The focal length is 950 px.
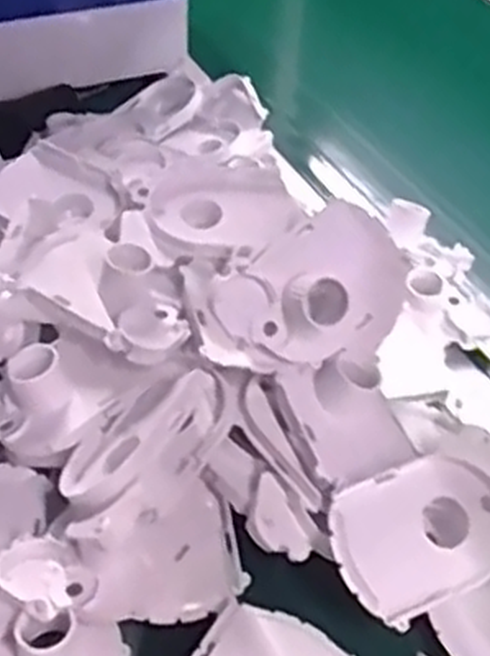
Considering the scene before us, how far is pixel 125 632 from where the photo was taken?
0.453 metres

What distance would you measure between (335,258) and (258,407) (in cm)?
9.5

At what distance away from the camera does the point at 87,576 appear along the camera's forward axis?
1.492 ft

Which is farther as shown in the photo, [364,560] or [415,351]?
[415,351]

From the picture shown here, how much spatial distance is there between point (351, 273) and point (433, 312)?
0.542 feet

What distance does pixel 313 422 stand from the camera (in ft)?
1.605

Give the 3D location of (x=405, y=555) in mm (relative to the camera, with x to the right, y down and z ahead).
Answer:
(76, 107, 464)

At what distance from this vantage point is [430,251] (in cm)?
64.9

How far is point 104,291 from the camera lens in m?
0.489

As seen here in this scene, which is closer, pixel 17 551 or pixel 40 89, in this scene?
pixel 17 551

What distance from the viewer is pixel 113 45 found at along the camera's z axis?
831 mm

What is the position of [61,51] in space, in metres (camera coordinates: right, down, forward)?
(-0.161, -0.242, 0.814)

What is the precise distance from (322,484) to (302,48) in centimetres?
120.1

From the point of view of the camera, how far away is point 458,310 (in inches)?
24.91

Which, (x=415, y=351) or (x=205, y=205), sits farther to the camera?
(x=415, y=351)

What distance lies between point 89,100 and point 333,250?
1.372ft

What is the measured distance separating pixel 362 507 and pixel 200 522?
80 millimetres

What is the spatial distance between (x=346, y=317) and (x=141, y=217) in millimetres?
136

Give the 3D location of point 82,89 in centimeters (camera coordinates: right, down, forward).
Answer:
(-14.5, -21.3, 83.3)

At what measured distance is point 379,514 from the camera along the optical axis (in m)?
0.465

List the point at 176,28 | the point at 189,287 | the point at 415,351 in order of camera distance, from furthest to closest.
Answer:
the point at 176,28 → the point at 415,351 → the point at 189,287

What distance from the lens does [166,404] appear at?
0.454m

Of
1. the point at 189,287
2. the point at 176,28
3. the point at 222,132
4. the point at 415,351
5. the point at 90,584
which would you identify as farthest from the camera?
the point at 176,28
